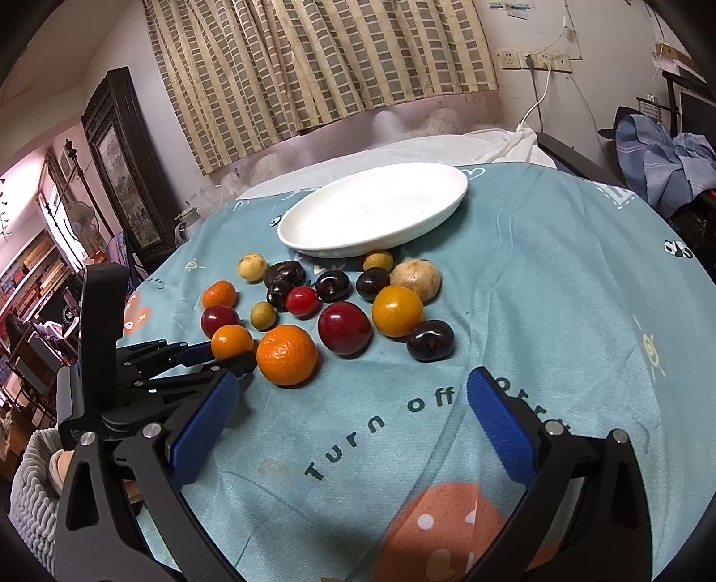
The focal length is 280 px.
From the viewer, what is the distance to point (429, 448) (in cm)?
12.5

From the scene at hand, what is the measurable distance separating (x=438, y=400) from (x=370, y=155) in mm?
630

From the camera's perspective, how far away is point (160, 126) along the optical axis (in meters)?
1.108

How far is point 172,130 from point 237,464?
174.6 cm

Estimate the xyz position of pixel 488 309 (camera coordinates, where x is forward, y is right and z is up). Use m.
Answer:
(0.172, 0.091, -0.011)

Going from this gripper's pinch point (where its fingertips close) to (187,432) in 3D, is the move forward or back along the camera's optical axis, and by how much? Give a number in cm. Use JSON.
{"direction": "back", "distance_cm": 6.5}

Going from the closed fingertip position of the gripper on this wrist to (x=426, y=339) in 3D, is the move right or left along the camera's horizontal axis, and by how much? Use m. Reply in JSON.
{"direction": "right", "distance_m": 0.044}

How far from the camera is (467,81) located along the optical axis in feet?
2.334

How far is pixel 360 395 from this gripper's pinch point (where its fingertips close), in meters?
0.047

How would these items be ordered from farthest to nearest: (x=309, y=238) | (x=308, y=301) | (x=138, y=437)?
(x=309, y=238) → (x=308, y=301) → (x=138, y=437)

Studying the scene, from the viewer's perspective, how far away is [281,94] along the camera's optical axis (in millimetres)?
833

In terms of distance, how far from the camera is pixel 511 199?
25.5 centimetres

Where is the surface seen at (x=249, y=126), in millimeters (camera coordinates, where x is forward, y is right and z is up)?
(1058, -496, 778)

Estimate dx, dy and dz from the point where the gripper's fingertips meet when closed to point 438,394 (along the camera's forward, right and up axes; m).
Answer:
(0.019, 0.048, -0.023)

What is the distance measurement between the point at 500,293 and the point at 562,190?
0.194m

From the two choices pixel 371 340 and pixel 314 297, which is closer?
pixel 371 340

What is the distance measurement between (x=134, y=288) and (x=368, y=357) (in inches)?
81.46

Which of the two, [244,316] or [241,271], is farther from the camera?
[241,271]

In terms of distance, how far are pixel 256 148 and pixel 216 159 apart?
0.799 ft

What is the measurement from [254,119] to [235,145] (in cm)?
19.0

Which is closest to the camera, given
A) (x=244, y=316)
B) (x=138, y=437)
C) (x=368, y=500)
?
(x=138, y=437)

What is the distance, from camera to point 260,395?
0.636ft

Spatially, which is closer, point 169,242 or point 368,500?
point 368,500

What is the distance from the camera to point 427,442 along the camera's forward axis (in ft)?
0.419

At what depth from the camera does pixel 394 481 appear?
0.379 feet

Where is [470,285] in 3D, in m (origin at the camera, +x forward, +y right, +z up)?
(0.204, 0.091, 0.006)

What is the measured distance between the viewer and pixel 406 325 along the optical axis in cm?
18.5
